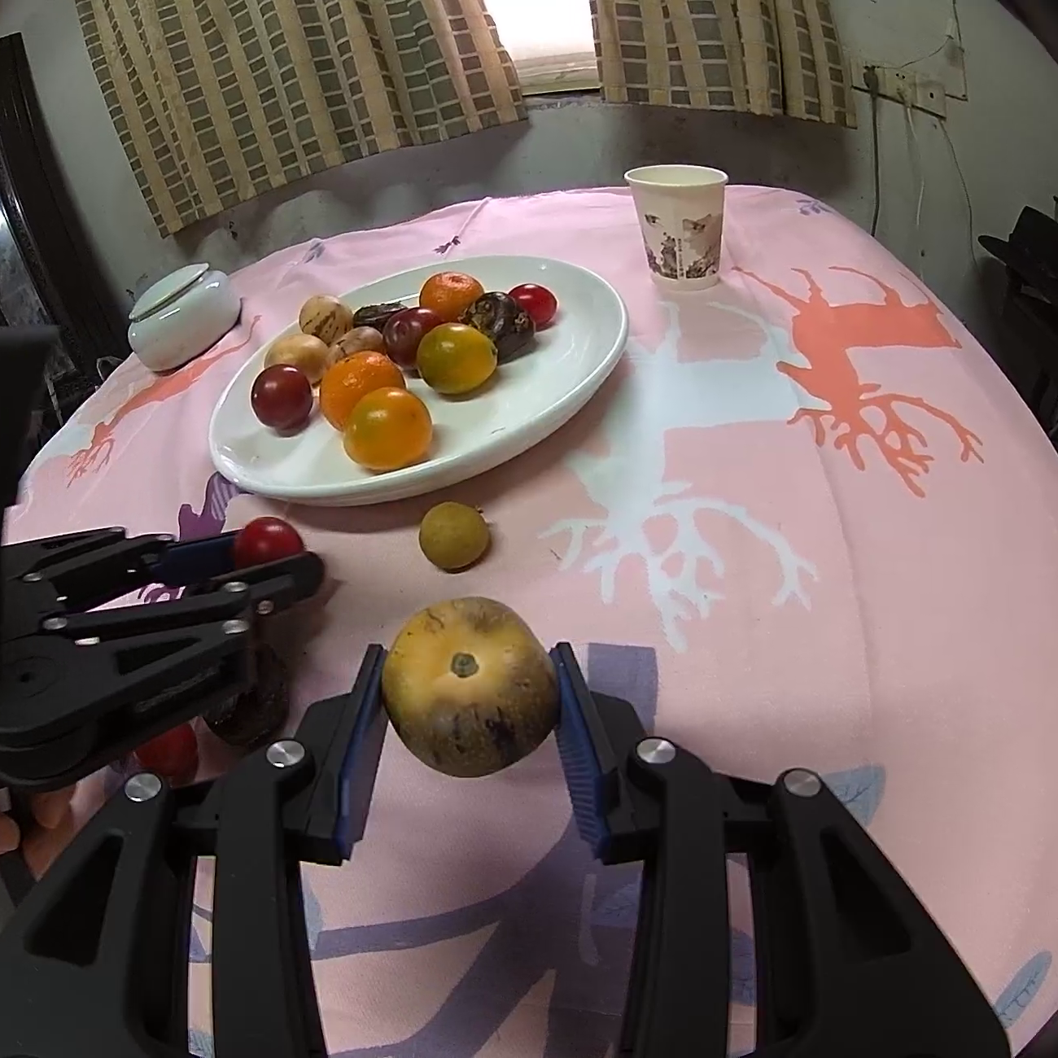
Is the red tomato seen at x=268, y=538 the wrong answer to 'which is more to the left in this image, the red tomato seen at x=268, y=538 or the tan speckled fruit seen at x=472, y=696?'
No
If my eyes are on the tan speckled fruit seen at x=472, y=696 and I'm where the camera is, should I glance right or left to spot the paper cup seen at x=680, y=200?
Right
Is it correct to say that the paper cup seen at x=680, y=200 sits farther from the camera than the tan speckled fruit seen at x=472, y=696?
Yes
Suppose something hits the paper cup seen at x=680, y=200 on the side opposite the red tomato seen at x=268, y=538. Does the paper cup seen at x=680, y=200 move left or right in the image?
Left
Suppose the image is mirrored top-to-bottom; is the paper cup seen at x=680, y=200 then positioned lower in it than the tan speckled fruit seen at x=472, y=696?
Yes
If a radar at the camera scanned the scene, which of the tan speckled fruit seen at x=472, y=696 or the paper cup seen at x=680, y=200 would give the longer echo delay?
The paper cup
